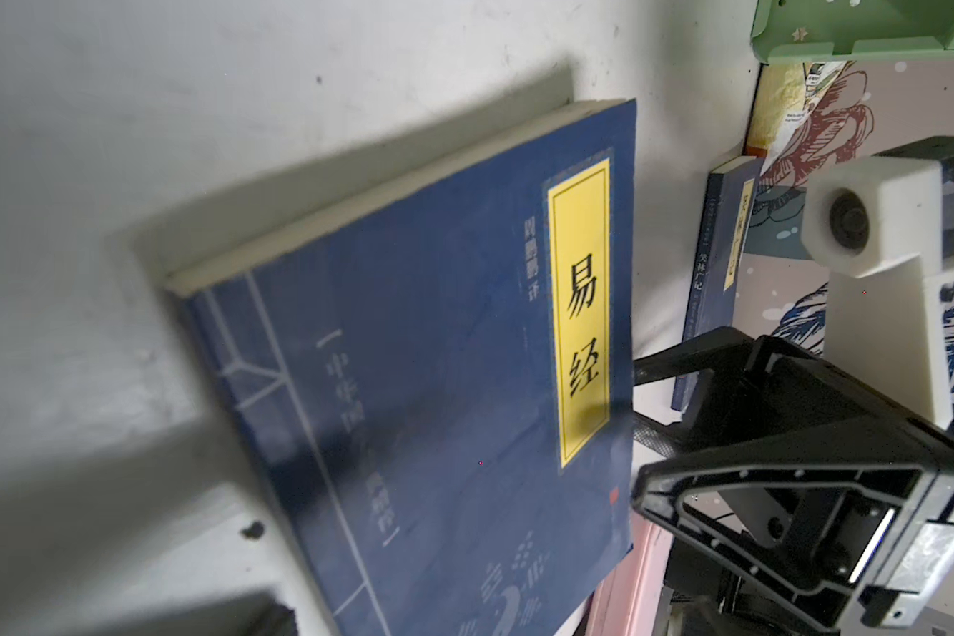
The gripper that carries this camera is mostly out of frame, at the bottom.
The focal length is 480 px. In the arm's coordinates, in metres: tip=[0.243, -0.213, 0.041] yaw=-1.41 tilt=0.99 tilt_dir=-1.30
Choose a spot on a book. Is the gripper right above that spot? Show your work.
Book: pixel (414, 334)
Where the gripper would land: (385, 570)
Offset right in the picture ≈ 0.010 m
Offset up in the picture ≈ 0.049 m
Picture right, in the arm's axes = (cos(yaw), sin(yaw)) = (cos(-1.41), sin(-1.41)) = (0.160, -0.987)
Picture up, in the arm's axes = (-sin(yaw), cos(yaw)) = (0.987, 0.160)
Move = offset right * picture right + offset up * picture up = 0.010 * (0.160, -0.987) + 0.049 * (0.987, 0.160) = (0.050, -0.002) m
Goal = tip + move = (0.243, -0.213) + (0.050, -0.002) = (0.293, -0.215) m
Length of the move = sqrt(0.050^2 + (-0.002)^2) = 0.050 m
Lined up (within 0.02 m)? 0.050 >= 0.02, so no
